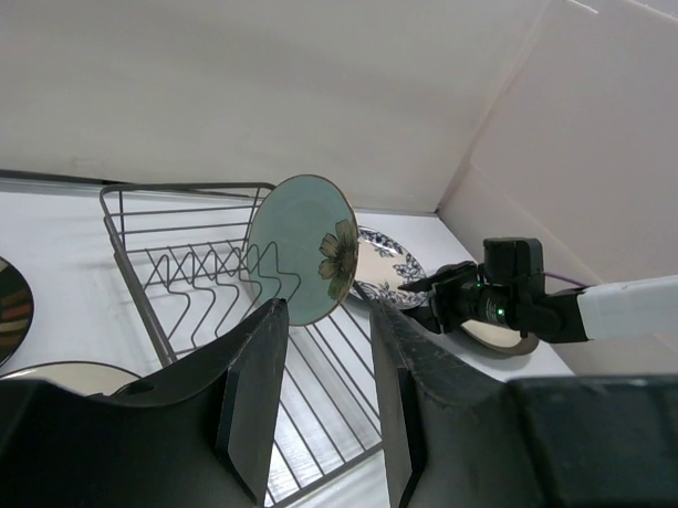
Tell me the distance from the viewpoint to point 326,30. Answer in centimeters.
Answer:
68.2 centimeters
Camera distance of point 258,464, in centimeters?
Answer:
10.2 centimeters
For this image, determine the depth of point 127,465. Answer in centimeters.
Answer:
4.9 centimeters
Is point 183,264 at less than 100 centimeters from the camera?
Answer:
Yes
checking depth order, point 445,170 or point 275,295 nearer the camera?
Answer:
Point 275,295
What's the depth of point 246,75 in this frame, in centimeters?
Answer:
67.3 centimeters
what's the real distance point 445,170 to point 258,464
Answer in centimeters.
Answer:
101.6 centimeters
